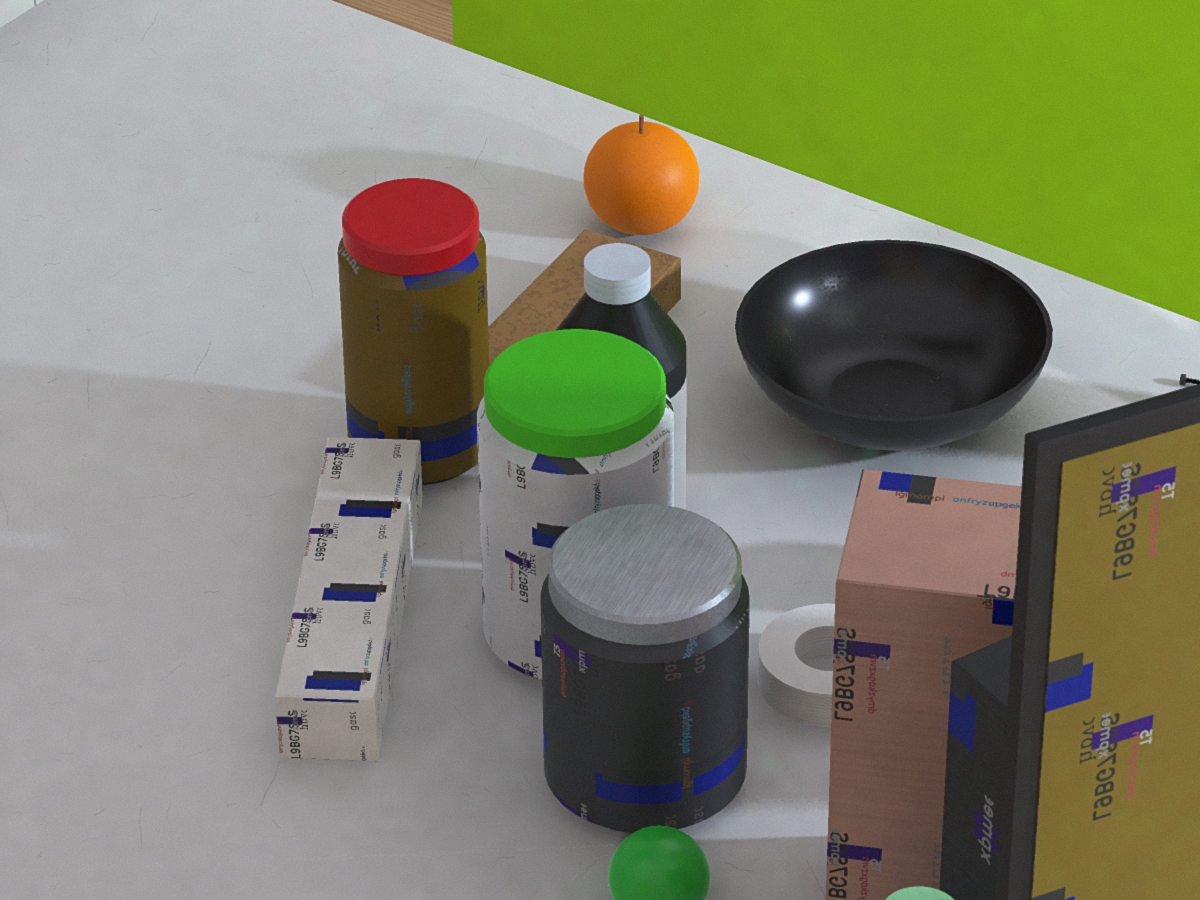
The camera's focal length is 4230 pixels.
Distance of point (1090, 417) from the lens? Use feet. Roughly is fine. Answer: 4 ft.
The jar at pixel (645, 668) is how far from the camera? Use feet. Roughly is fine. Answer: 6 ft.
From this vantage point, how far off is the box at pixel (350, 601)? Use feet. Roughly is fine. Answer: 6 ft.
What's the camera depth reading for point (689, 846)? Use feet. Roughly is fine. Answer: 6 ft.
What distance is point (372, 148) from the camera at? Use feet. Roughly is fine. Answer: 7 ft.
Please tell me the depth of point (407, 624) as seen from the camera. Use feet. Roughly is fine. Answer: 6 ft.
